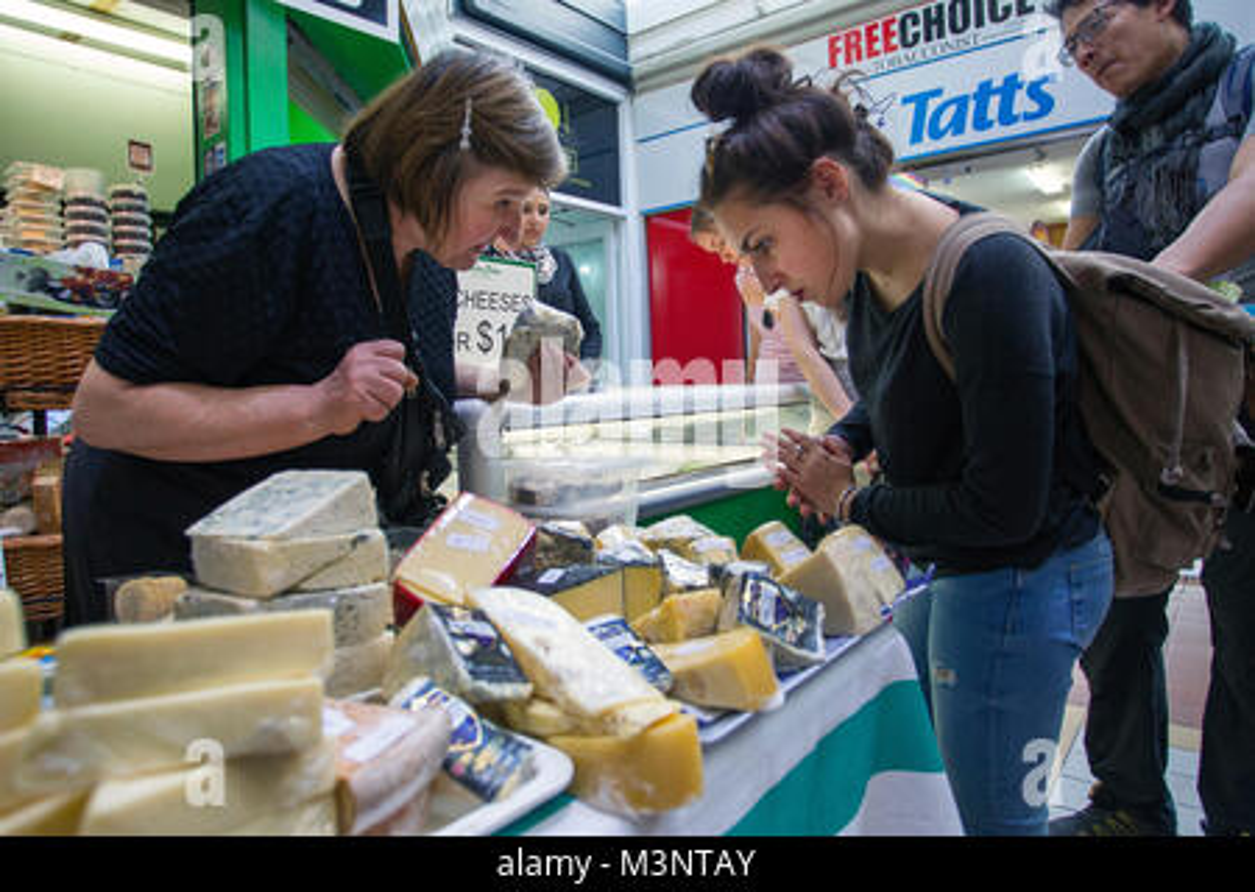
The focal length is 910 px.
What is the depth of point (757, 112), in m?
1.153
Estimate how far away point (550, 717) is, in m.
0.809
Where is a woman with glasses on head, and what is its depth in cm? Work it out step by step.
Pixel: (927, 422)
Edges: (765, 48), (1044, 829)
Apparent size = sqrt((1044 - 765)^2 + (829 - 48)^2) = 829 px
True size: about 104.2 cm
Distance from the camera = focal length * true size / apparent size = 910 * 104.2 / 829 = 114.4 cm
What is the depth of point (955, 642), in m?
1.172
